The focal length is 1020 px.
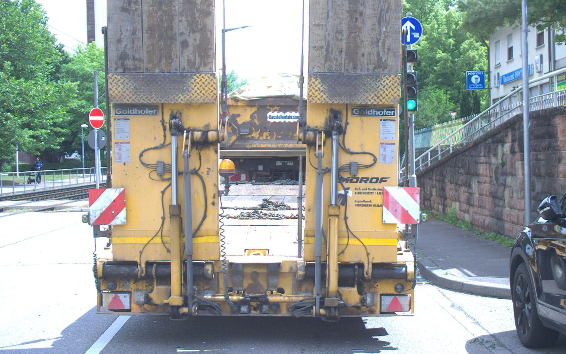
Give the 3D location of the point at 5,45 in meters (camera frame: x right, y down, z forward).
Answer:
(-15.38, -7.24, 56.52)

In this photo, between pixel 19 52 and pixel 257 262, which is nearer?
pixel 257 262

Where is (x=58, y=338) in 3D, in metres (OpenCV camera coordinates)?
(-1.87, 1.33, 8.49)

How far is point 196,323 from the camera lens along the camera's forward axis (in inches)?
304

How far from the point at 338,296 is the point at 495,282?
13.3ft

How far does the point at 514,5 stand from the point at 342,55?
5861 millimetres

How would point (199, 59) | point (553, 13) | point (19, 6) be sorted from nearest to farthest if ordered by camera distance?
point (199, 59) < point (553, 13) < point (19, 6)

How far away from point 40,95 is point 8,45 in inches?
378

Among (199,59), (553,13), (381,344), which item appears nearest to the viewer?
(199,59)

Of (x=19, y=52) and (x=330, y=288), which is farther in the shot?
(x=19, y=52)

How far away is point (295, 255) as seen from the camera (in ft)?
26.8

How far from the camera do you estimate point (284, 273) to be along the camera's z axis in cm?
791

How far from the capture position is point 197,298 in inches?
304

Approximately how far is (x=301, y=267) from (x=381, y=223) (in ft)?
2.38

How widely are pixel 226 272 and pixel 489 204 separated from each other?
9409mm

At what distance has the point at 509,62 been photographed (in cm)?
5306

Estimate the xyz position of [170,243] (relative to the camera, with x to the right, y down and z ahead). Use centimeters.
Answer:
(-86, 51, 781)

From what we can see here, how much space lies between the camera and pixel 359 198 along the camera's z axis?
7.74 meters

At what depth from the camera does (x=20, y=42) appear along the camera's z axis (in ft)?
184

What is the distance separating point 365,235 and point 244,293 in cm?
107

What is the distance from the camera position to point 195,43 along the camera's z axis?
7.54 meters

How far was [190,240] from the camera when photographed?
25.2 feet
